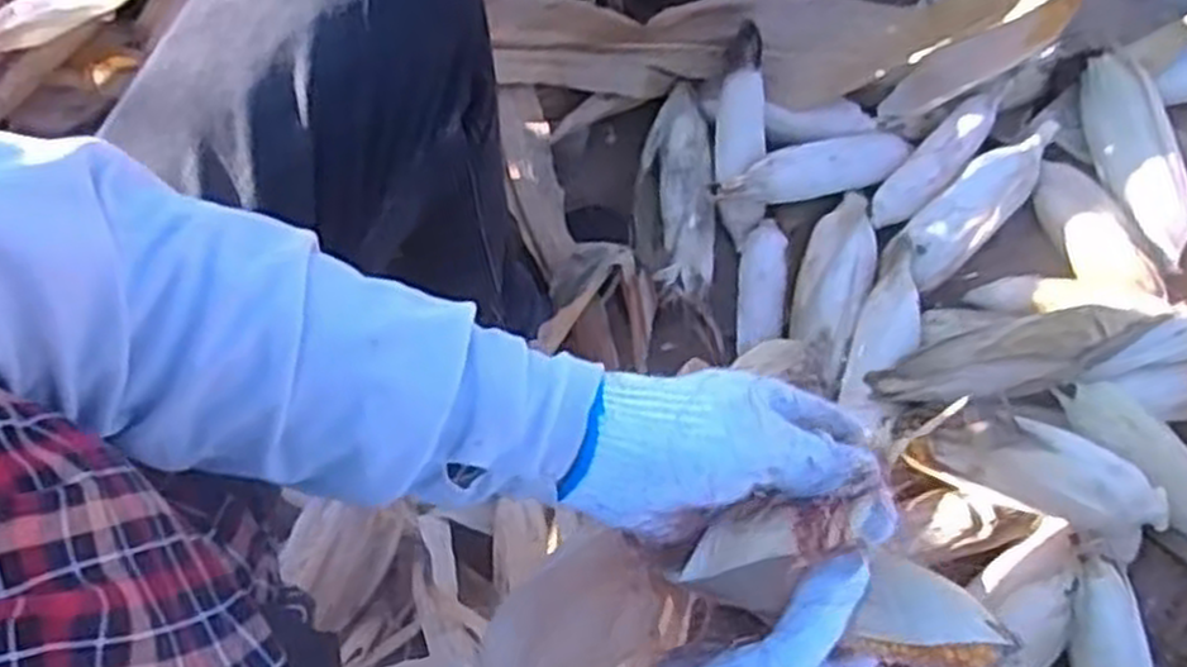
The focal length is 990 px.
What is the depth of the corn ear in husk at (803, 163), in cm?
93.8
